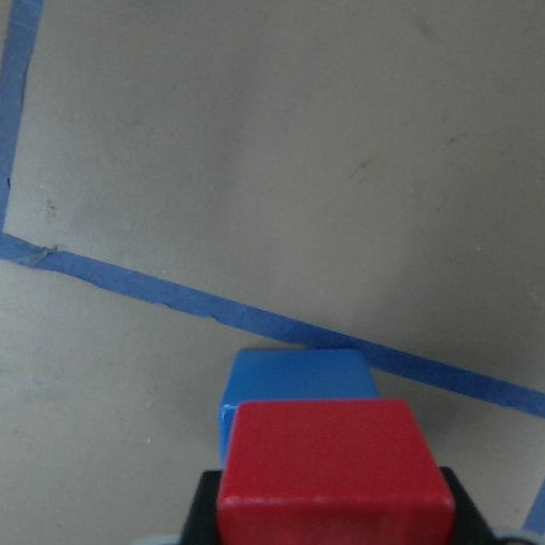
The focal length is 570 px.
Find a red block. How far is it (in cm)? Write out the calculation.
Pixel: (336, 500)
Endpoints: (219, 494), (449, 494)
Apparent span = 449 - 219 = 230 px
Physical span: about 4.9 cm
Distance from the camera = focal length * physical span / apparent span = 570 * 4.9 / 230 = 12.1 cm
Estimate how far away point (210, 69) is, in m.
0.192
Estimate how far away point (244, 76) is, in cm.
19.2
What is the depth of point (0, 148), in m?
0.199
